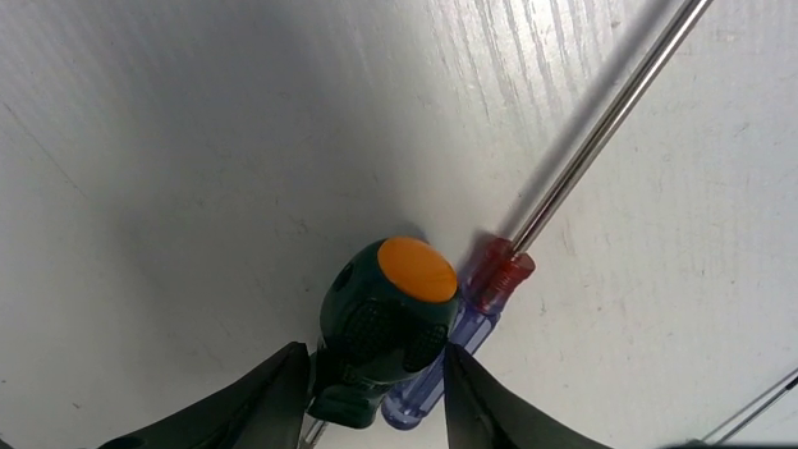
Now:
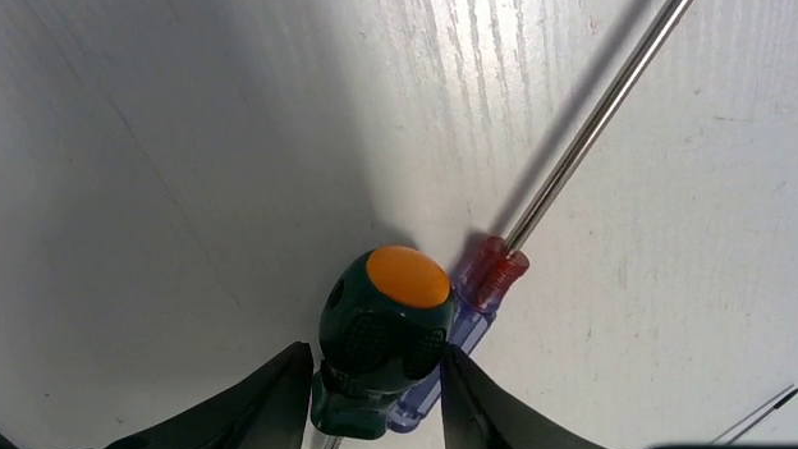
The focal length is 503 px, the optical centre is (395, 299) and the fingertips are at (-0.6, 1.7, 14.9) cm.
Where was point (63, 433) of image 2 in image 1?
[15, 421]
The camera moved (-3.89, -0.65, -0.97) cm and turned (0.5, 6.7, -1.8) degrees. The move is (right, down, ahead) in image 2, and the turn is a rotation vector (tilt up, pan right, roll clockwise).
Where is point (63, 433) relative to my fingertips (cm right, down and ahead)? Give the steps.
Match in image 1: (15, 421)
Lens distortion: small
With the camera's turn undone = (15, 421) rotated by (-0.5, -6.7, 1.8) degrees = (-92, 425)
Disparity in x = -92 - 63 = -155 px
Pixels from centre = -92 - 395 = -487 px
Depth = (focal length * move right - pixels from centre * move ahead) / disparity = (503 * (-3.89) - (-487) * (-0.97)) / (-155) = (-1956.67 - 472.39) / (-155) = -2429.06 / (-155) = 15.7 cm
Right of the camera = (x - centre x) * depth / focal length = (63 - 395) * 15.7 / 503 = -10.4 cm
Down from the camera = (y - centre y) * depth / focal length = (433 - 299) * 15.7 / 503 = 4.2 cm
Offset = (right, down, depth) - fingertips = (-10.4, 4.2, 15.7) - (-0.6, 1.7, 14.9) = (-9.8, 2.5, 0.8) cm
Between the fingers? no
